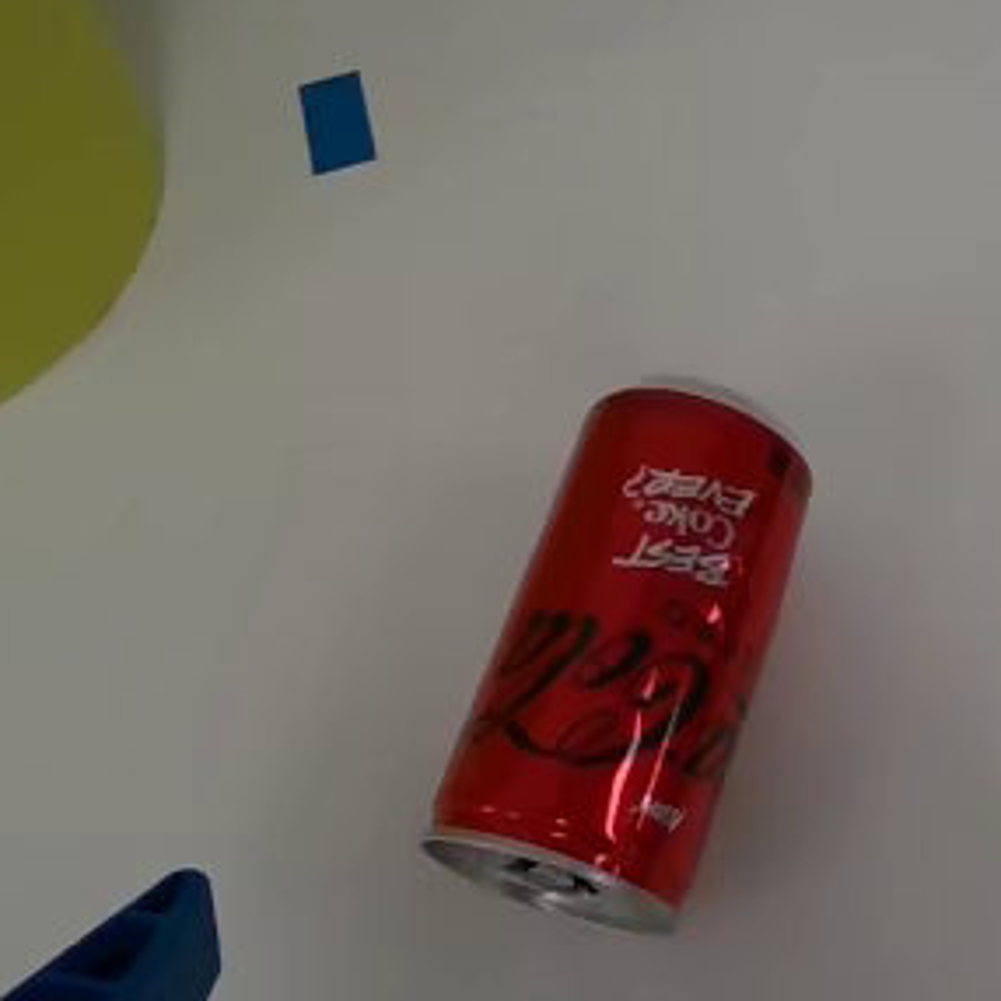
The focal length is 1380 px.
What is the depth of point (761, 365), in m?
0.350
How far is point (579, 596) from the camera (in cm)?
26.5
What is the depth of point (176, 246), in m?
0.389
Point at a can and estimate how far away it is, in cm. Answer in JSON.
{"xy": [600, 750], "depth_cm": 25.0}
